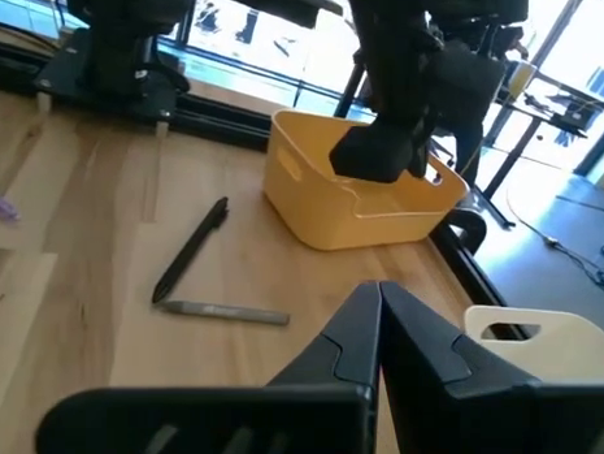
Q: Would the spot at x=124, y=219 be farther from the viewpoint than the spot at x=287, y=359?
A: Yes.
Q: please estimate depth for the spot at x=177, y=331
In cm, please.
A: 27.6
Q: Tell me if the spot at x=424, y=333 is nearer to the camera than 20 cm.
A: Yes.
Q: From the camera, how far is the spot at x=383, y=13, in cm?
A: 32.9
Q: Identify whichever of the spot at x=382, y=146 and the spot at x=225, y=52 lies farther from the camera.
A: spot at x=225, y=52
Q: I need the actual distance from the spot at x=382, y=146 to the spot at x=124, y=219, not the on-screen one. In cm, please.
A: 22.2
